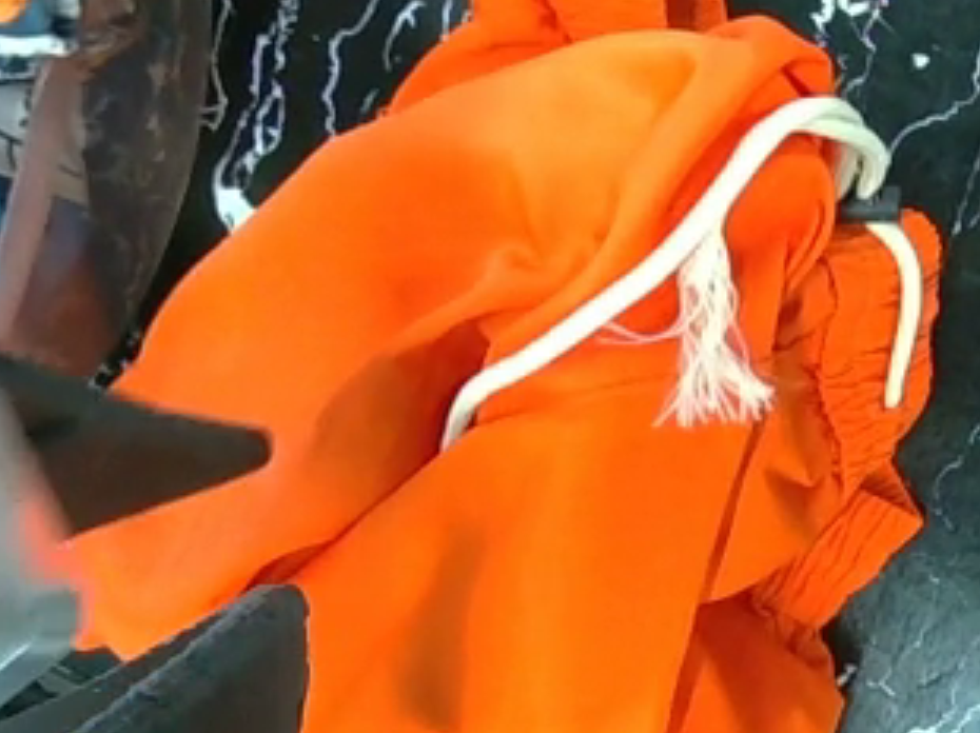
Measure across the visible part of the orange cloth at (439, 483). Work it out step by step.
Actual size ≈ 21.8 cm
Edges: (121, 383), (836, 609)
Size in the image = √((836 − 121)² + (609 − 383)²) = 750 px
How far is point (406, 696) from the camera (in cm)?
31.2
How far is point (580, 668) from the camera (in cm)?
28.3
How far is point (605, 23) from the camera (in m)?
0.388
